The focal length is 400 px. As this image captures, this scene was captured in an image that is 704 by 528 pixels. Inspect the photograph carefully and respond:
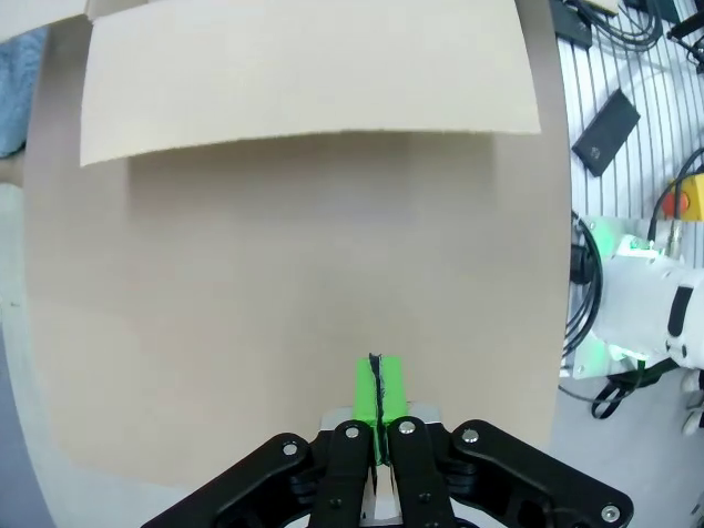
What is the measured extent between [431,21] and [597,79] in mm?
432

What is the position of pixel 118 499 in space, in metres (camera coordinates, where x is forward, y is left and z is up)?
(1.264, 0.974, -0.976)

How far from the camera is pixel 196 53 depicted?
241mm

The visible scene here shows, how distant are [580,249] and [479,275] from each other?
0.226 metres

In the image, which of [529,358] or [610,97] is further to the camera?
[610,97]

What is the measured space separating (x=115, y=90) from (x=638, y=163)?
0.685m

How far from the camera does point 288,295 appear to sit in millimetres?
362

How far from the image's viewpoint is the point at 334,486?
0.084m

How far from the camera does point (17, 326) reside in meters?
1.203

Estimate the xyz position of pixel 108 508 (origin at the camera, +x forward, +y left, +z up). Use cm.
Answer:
(126.6, 104.8, -104.5)

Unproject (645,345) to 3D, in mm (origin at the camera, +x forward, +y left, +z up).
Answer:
(403, -369, -101)

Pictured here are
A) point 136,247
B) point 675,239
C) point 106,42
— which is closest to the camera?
point 106,42

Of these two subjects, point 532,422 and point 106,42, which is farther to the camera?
point 532,422

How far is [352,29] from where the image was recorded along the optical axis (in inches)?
9.65

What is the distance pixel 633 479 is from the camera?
97.0 cm

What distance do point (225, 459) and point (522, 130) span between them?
0.405m

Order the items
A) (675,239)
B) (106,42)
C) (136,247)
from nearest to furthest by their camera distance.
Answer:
(106,42) < (136,247) < (675,239)

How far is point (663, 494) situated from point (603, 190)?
52.76 inches

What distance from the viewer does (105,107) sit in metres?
0.240

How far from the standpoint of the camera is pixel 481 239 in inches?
14.39

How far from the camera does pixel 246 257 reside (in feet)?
1.175

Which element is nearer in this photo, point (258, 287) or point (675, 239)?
point (258, 287)

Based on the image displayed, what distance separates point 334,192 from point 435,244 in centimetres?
10.3
